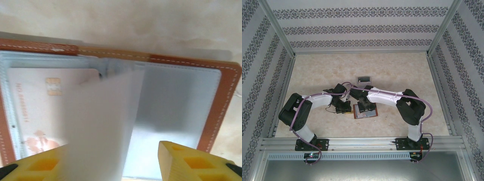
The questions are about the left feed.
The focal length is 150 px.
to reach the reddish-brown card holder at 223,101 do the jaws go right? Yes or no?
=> yes
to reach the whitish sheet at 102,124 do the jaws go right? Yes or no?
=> no
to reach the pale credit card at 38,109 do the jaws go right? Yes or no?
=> no
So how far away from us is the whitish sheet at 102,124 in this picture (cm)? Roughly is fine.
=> about 11 centimetres
